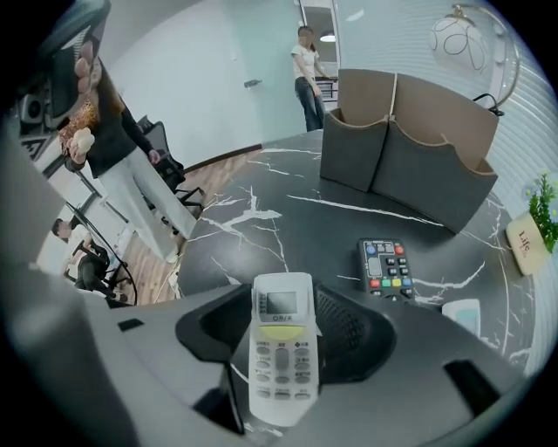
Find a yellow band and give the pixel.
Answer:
(282, 333)

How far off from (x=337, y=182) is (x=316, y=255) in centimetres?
13.2

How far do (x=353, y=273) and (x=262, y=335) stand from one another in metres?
0.100

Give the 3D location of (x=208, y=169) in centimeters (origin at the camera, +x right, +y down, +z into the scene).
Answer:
(-126.9, -91.3, 202.5)

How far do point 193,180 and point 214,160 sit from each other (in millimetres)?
531

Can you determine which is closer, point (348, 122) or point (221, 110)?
point (348, 122)

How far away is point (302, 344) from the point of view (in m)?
0.075

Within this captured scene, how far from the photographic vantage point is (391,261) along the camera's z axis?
0.097 metres

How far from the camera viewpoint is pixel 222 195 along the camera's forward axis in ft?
0.782

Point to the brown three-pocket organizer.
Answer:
(411, 140)

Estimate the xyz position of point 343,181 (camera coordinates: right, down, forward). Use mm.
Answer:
(98, -66, 195)

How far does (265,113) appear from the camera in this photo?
5.262 feet

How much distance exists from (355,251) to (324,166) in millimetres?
142

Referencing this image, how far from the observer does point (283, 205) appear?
19.2 centimetres

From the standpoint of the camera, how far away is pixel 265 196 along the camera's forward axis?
0.692 feet

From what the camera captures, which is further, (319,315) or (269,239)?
(269,239)

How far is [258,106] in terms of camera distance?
1509 millimetres

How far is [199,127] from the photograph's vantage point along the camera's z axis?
1607mm

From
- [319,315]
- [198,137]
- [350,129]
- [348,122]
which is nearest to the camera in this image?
[319,315]
